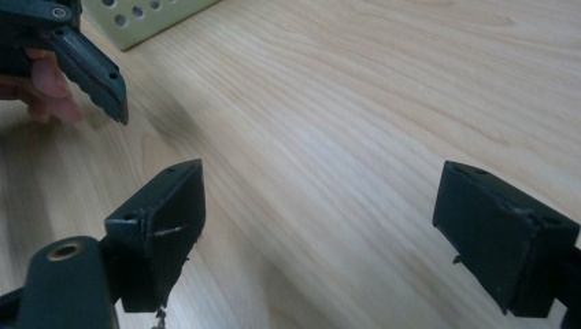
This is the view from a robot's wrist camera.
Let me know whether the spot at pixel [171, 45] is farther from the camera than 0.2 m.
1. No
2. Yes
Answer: 2
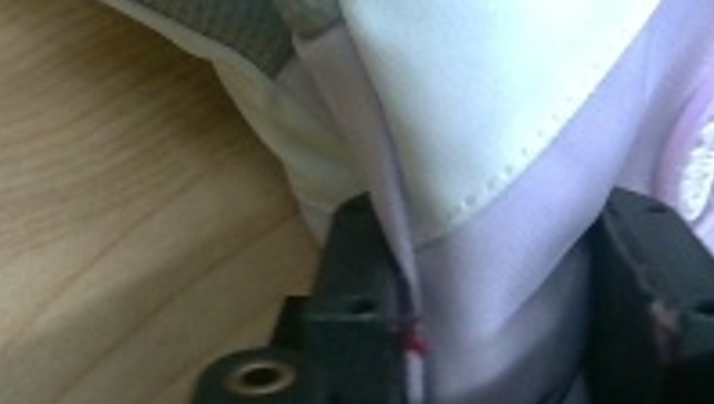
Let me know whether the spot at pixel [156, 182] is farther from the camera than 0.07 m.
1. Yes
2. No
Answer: 1
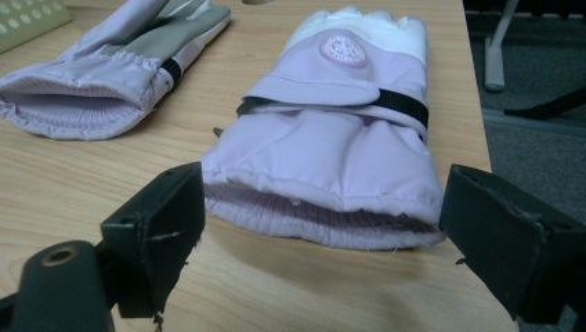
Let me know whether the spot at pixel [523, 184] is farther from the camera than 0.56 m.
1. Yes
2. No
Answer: 1
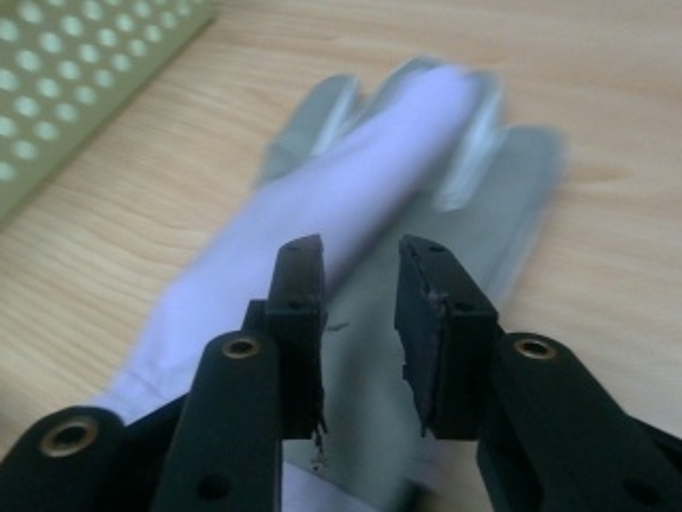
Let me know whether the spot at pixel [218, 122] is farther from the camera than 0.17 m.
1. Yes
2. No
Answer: 1
